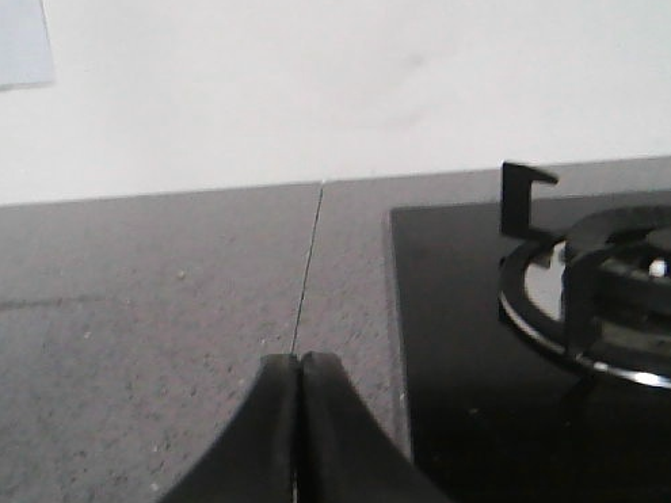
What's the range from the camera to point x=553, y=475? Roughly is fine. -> 266 mm.
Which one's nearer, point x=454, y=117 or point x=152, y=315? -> Point x=152, y=315.
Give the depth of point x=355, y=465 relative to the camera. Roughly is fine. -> 82 mm.
